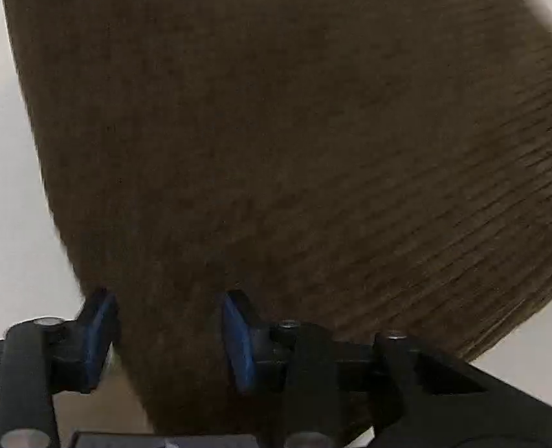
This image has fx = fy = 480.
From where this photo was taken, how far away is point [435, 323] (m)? 0.164m
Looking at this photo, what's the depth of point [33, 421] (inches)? 2.4in
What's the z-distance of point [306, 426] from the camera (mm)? 69mm
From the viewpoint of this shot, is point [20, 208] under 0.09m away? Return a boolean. false
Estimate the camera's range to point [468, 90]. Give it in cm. 21.4cm
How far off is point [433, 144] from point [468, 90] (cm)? 4.8cm
